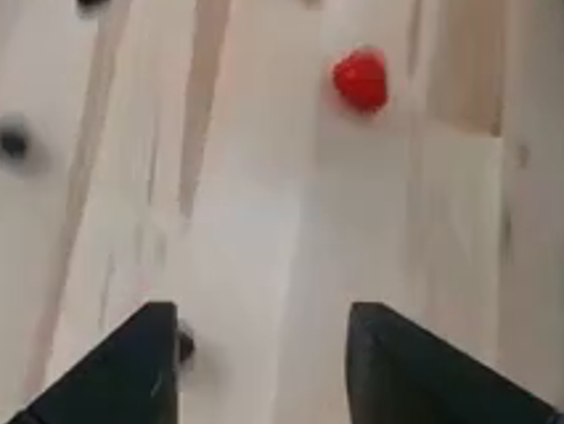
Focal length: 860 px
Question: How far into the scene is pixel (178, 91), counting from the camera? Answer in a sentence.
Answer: Pixel (178, 91) is at a depth of 14.4 in.

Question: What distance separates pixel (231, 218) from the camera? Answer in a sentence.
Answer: The camera's distance to pixel (231, 218) comes out to 13.9 in.

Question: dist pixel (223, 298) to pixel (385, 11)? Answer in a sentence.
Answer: Pixel (223, 298) and pixel (385, 11) are 6.3 in apart.

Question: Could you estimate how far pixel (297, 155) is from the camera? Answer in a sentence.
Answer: Along the camera's viewing axis, pixel (297, 155) is 14.6 in out.

